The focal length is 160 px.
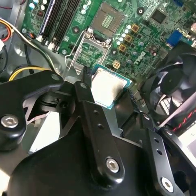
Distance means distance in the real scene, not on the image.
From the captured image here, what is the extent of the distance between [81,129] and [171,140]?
0.211 feet

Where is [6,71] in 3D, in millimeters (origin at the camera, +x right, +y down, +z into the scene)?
(-181, -52, 312)

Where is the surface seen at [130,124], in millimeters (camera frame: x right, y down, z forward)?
(25, 20, 126)

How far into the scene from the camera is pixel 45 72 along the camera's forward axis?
106mm

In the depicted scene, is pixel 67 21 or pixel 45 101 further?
pixel 67 21

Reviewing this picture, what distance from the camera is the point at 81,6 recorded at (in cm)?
24.5

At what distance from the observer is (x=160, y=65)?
0.247 metres

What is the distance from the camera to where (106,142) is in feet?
0.238

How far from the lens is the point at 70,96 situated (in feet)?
0.350

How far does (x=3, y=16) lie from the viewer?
0.260 meters

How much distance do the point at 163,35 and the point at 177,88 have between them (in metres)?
0.120

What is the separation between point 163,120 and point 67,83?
0.128 metres

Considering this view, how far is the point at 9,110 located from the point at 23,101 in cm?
1.1

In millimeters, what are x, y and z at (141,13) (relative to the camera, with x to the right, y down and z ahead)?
(69, -133, 252)

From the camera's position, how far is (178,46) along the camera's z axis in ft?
0.733

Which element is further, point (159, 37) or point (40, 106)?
point (159, 37)

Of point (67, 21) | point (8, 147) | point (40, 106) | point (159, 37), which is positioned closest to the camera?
point (8, 147)

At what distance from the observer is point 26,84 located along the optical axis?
0.087 m

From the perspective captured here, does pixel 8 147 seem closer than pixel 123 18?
Yes

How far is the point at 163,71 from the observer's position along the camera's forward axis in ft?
0.793

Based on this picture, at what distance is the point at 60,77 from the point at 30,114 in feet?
0.100

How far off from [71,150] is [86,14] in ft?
0.782

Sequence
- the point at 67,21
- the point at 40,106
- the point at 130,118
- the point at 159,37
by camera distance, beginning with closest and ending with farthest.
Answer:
the point at 40,106 → the point at 130,118 → the point at 67,21 → the point at 159,37
